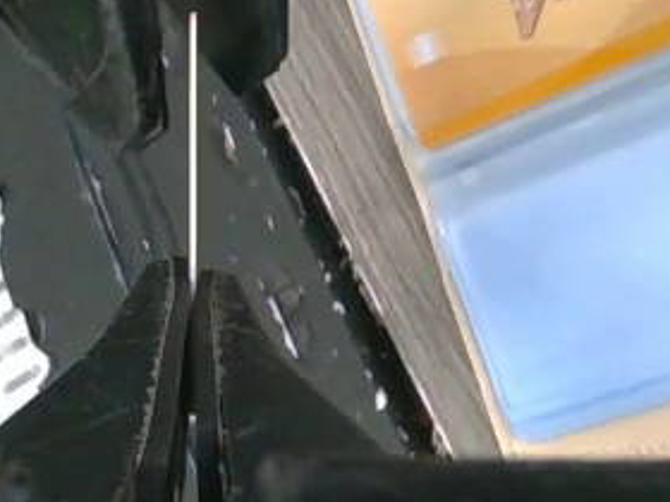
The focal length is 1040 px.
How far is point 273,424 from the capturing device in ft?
0.289

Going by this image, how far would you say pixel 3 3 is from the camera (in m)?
0.159

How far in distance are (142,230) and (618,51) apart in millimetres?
149

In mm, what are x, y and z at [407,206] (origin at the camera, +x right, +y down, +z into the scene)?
(19, -12, 287)

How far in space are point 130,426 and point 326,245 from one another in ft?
0.698

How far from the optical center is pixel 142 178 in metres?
0.323

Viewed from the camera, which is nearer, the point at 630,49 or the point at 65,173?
the point at 630,49

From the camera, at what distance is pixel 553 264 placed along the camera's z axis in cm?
26.1

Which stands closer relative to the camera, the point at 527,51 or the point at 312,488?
the point at 312,488

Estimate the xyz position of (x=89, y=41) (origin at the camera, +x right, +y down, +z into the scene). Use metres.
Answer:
(-0.037, -0.032, 0.153)

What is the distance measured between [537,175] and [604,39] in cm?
3.7

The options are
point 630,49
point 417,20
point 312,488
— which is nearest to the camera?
point 312,488

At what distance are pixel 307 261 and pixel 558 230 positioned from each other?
7.2cm

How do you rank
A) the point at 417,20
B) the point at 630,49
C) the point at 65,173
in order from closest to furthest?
the point at 630,49, the point at 417,20, the point at 65,173

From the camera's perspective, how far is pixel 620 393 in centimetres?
25.2

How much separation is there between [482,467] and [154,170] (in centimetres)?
29.5

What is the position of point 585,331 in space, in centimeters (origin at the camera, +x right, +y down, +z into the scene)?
(5.8, 1.8, 25.6)

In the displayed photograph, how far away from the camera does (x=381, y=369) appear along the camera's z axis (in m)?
0.286

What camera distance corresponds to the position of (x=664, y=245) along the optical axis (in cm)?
25.2

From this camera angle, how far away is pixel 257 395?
95 millimetres

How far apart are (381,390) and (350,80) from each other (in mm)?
88

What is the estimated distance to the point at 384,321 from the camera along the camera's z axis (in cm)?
28.6
